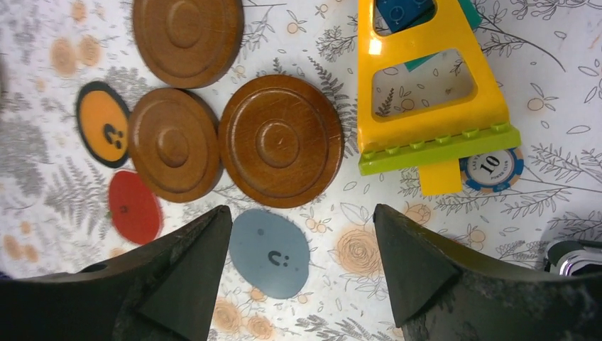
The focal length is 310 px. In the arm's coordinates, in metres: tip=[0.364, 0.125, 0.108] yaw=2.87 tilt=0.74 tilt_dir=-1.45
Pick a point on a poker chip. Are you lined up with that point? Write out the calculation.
Poker chip: pixel (492, 170)
Going straight down, the gripper lands at: (347, 171)
Error right in the picture ≈ 0.100 m
Error up in the picture ≈ 0.008 m
Picture right, in the arm's axes = (cos(yaw), sin(yaw)) = (cos(2.87), sin(2.87)) = (-0.963, 0.268)
Picture up, in the arm's axes = (-sin(yaw), cos(yaw)) = (-0.268, -0.963)
Move = error right × picture right + error up × picture up = 0.100 × (-0.963, 0.268) + 0.008 × (-0.268, -0.963) = (-0.098, 0.019) m
Target = tip + move = (0.364, 0.125) + (-0.098, 0.019) = (0.266, 0.144) m
Length of the move = √((-0.098)² + 0.019²) = 0.100 m
Lined up (within 0.02 m)? 0.100 ≥ 0.02, so no
